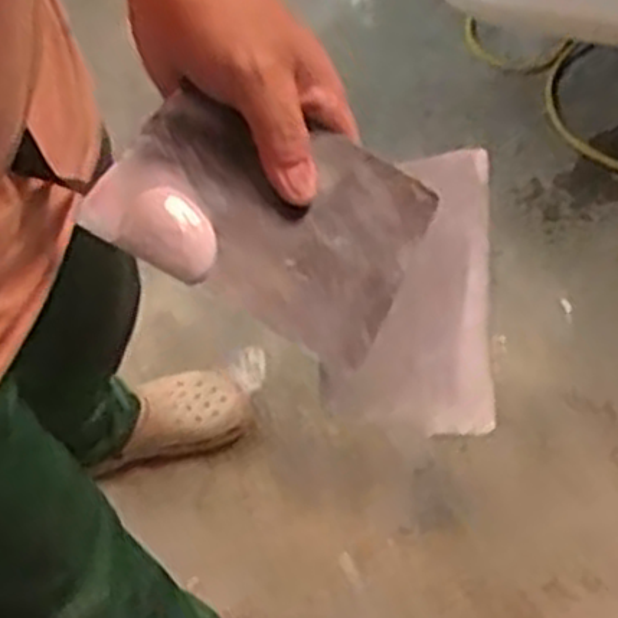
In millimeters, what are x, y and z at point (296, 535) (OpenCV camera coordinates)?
(-17, 302, 1393)

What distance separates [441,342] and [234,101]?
16.2 centimetres

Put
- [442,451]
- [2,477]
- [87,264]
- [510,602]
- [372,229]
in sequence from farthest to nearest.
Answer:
1. [442,451]
2. [510,602]
3. [87,264]
4. [2,477]
5. [372,229]

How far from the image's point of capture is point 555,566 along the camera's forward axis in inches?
53.57

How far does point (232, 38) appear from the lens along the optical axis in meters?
0.462

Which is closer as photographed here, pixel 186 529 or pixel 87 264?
pixel 87 264

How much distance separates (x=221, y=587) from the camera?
136.2 centimetres

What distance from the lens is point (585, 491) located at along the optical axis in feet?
4.730

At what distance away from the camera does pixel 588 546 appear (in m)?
1.387

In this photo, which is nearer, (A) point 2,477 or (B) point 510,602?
(A) point 2,477

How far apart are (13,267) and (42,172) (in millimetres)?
63

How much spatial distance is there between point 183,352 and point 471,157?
3.496 feet

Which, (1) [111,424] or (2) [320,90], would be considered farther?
(1) [111,424]

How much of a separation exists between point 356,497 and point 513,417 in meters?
0.264

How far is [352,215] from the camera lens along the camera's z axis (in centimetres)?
48.5

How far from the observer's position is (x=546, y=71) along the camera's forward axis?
1871mm

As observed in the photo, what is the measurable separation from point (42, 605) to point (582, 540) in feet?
2.771

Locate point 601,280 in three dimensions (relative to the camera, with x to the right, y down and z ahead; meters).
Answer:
(0.458, -0.044, 1.656)

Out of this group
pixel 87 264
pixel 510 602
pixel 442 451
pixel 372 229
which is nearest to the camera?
pixel 372 229

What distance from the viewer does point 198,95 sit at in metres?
0.488

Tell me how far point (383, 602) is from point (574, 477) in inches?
13.18

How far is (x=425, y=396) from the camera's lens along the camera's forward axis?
0.535 meters

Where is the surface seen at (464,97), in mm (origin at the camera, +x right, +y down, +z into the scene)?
(290, -393, 1996)
